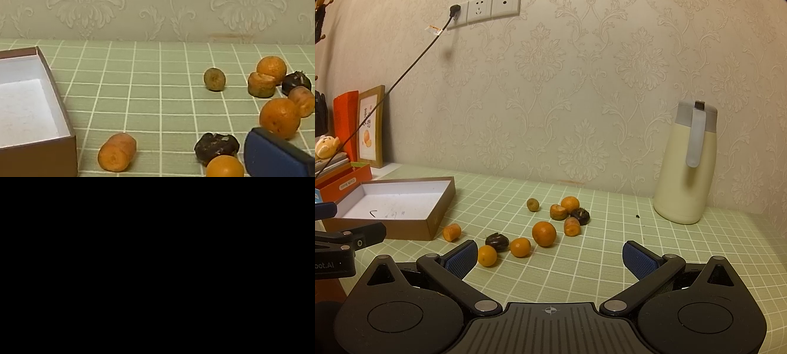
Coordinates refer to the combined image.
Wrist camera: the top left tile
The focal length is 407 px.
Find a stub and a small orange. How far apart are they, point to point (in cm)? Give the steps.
Stub: at (117, 151), depth ≈ 34.7 cm
Small orange: at (224, 174), depth ≈ 30.9 cm
Difference across the image ≈ 8.8 cm
Depth difference = 34.7 - 30.9 = 3.8 cm
Distance = √(difference across the image² + depth difference²) = √(8.8² + 3.8²) = 9.6 cm
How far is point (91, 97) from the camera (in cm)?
48.1
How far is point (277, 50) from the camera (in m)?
0.60
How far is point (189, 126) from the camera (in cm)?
42.1
